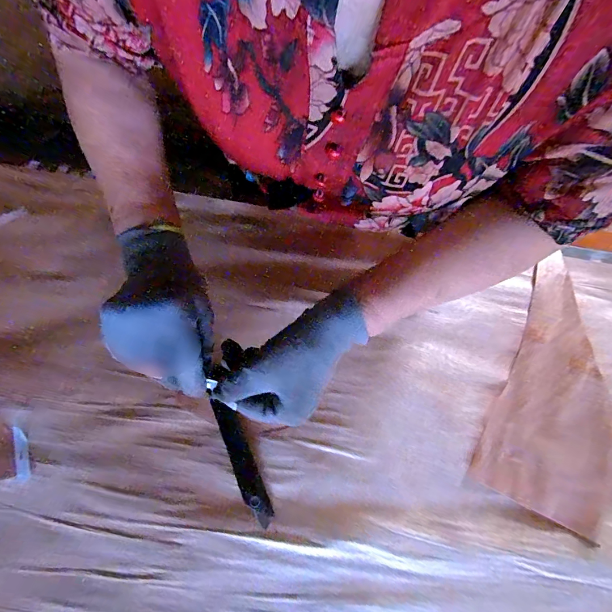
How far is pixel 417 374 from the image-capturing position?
0.41 metres

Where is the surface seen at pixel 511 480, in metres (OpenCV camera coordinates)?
(0.215, 0.184, 0.375)

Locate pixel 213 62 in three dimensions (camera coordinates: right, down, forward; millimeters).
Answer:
(-59, -153, 219)

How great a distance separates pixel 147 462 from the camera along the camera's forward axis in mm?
350

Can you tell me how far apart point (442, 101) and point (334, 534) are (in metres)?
0.38

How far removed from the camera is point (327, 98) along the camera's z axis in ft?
0.70

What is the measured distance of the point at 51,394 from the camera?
36.0 centimetres

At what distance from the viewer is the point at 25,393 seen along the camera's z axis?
1.158 ft

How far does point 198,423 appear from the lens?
35.7 centimetres

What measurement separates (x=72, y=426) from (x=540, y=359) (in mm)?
527

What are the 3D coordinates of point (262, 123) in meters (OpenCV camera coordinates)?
(-0.031, -0.126, 0.243)

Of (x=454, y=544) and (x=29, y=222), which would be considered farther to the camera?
(x=29, y=222)

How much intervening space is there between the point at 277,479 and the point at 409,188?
0.985 feet

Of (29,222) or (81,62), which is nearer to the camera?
(81,62)

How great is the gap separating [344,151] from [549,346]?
1.139 ft

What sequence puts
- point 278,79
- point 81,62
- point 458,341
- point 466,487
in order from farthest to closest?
point 458,341 > point 466,487 > point 81,62 > point 278,79

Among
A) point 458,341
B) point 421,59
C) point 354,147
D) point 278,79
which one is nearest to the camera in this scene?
point 421,59

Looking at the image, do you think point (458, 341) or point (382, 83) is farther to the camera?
point (458, 341)

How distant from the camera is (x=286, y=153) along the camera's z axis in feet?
0.85

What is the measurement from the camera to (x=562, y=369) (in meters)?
0.41

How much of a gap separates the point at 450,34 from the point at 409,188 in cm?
9.3

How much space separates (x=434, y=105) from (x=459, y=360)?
0.981 feet

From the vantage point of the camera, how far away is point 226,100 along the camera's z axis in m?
0.24
